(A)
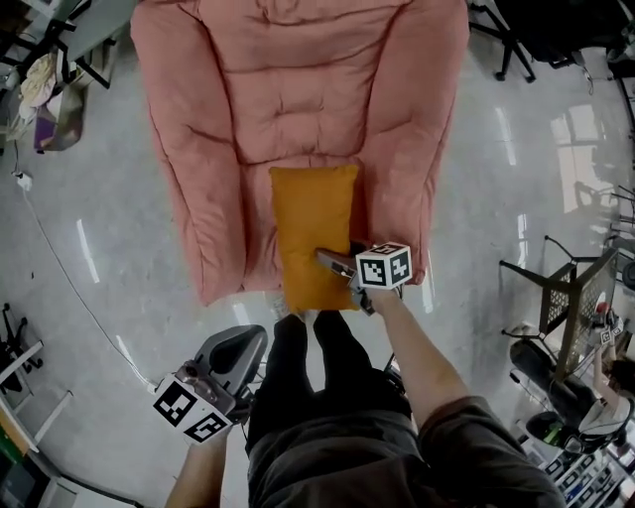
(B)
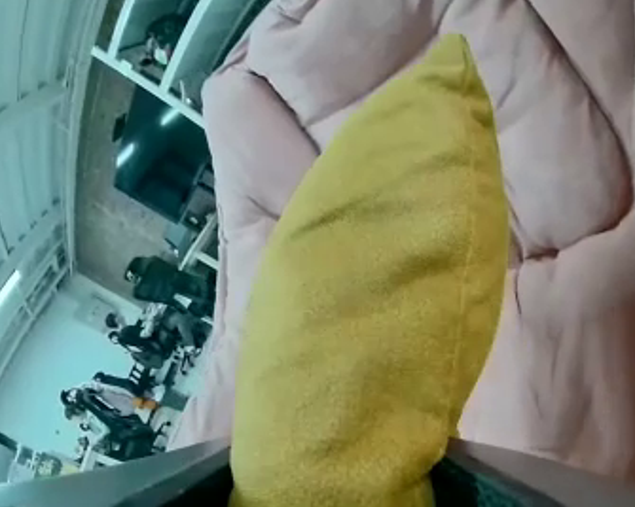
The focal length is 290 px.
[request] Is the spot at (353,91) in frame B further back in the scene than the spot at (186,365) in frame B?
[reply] no
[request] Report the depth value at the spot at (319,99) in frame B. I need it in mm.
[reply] approximately 397 mm
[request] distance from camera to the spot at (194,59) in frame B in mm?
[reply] approximately 1567 mm
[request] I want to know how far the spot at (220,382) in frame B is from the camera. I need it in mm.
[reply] approximately 300 mm
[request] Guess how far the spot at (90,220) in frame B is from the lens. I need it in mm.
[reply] approximately 3451 mm
